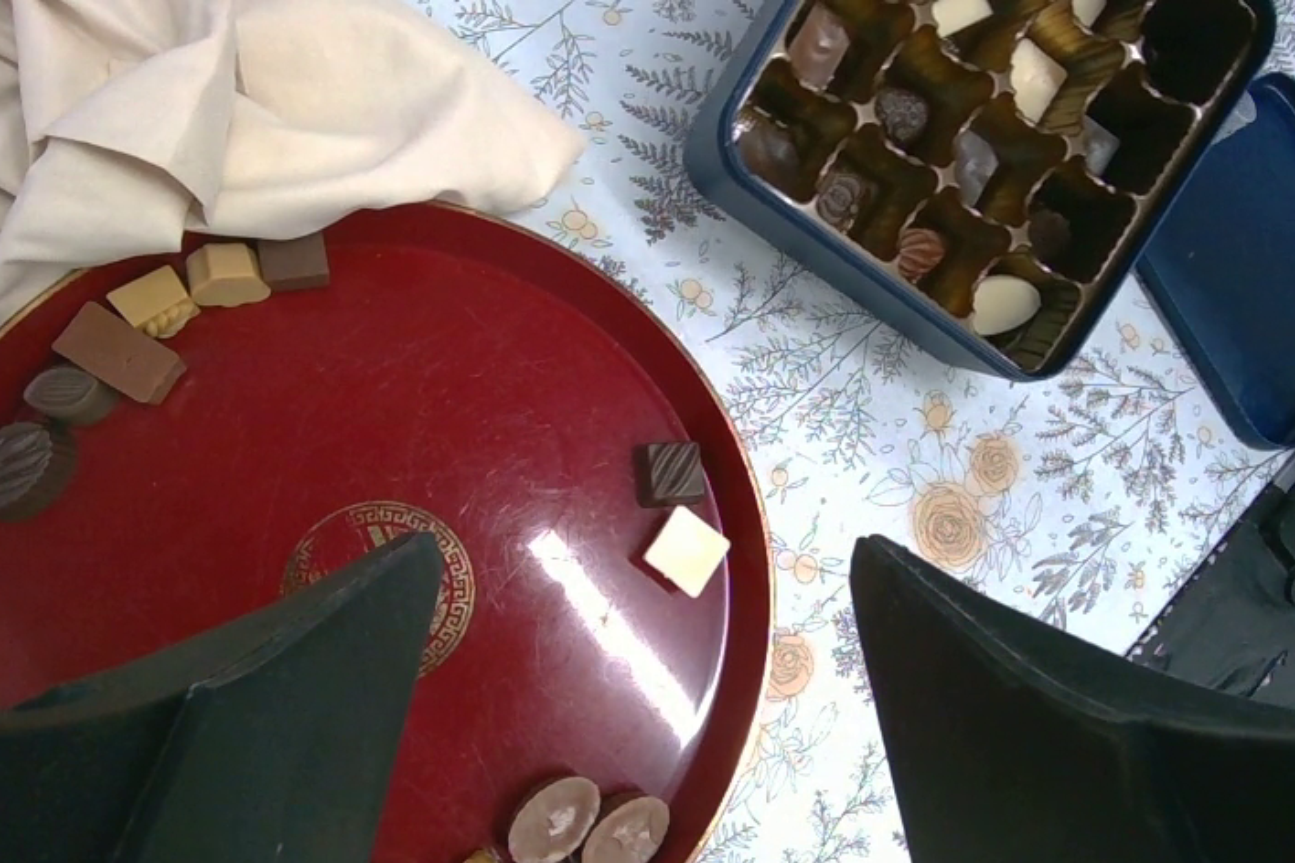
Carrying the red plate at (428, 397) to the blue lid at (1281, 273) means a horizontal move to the right in the frame.
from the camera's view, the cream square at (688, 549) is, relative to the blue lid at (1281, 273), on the left.
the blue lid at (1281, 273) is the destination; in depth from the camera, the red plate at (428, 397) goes farther
